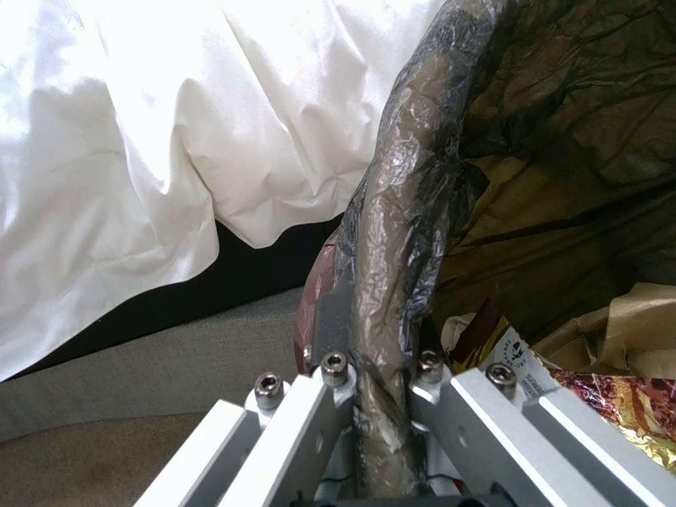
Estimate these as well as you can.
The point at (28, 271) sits 27.5 centimetres from the camera.
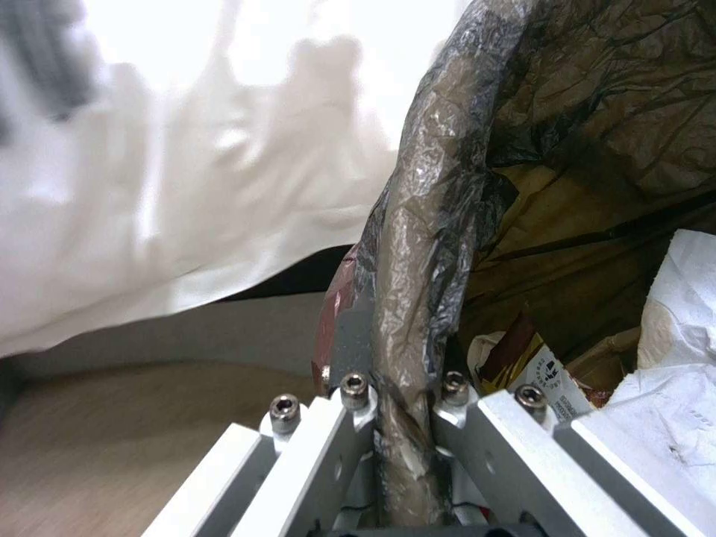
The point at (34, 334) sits 37.1 centimetres from the camera.
